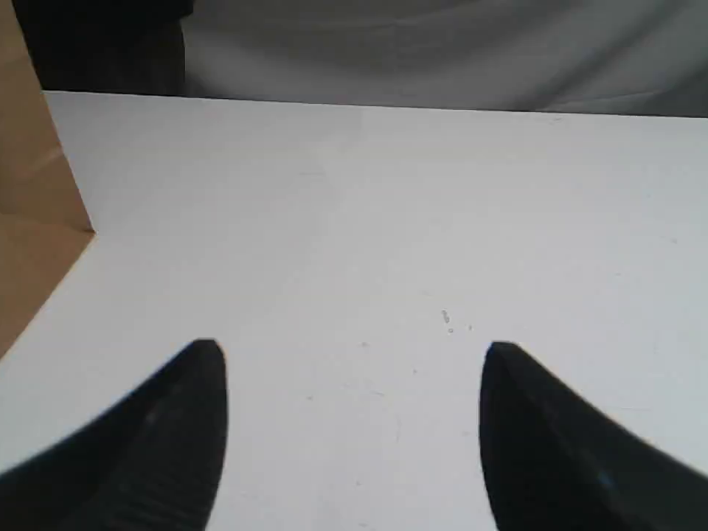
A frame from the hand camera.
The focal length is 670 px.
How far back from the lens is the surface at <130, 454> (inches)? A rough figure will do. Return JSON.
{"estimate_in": 3}
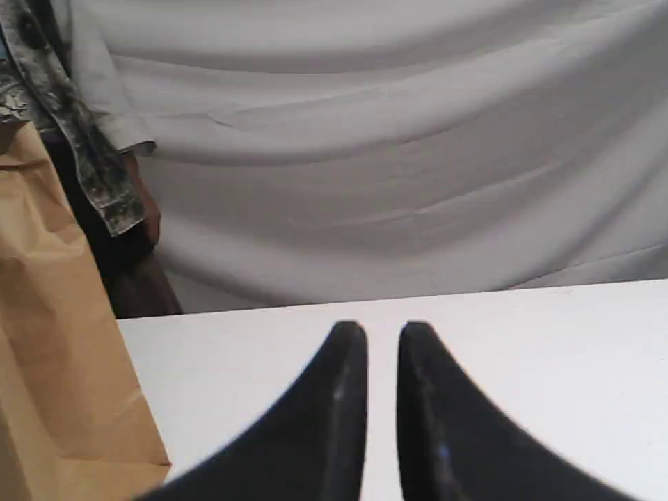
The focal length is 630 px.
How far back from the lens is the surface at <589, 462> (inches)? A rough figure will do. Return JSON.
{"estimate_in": 16}
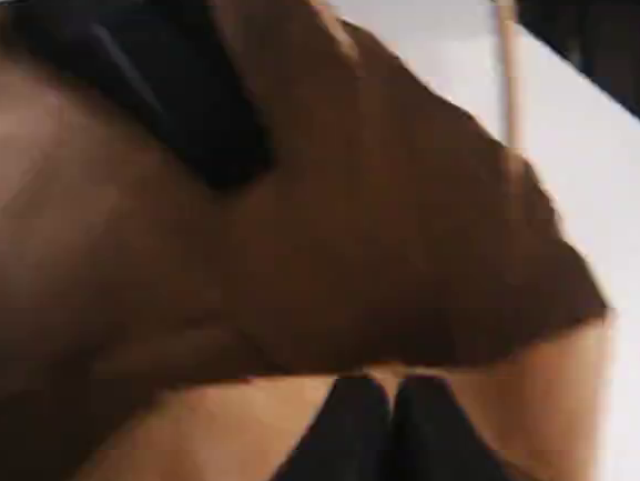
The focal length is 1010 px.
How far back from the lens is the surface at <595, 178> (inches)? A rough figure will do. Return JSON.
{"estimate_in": 23}
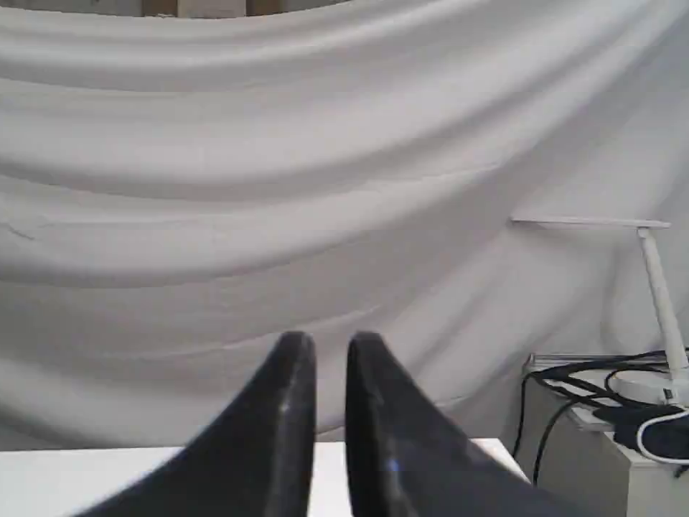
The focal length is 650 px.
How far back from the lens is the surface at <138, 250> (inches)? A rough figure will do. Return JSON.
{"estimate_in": 40}
